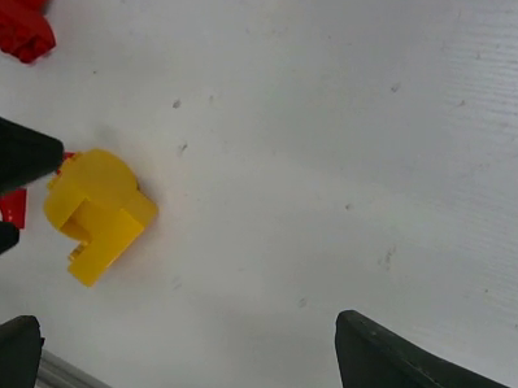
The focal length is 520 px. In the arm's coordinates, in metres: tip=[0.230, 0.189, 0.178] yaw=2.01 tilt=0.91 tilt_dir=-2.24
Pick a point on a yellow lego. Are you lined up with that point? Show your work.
Yellow lego: at (96, 206)
Going straight down, the gripper lands at: (338, 268)
Offset right in the image ~ -0.132 m
Offset up in the image ~ 0.036 m
Image right, in the arm's axes = (cos(yaw), sin(yaw)) = (cos(2.01), sin(2.01)) = (-0.425, 0.905)
Image up, in the arm's axes = (-sin(yaw), cos(yaw)) = (-0.905, -0.425)
Move = offset right * image right + offset up * image up = -0.132 * (-0.425, 0.905) + 0.036 * (-0.905, -0.425) = (0.024, -0.135) m
Target = tip + move = (0.230, 0.189) + (0.024, -0.135) = (0.254, 0.054) m
Distance to move = sqrt(0.024**2 + (-0.135)**2) = 0.137 m
Lined up (within 0.02 m)? 0.137 >= 0.02, so no
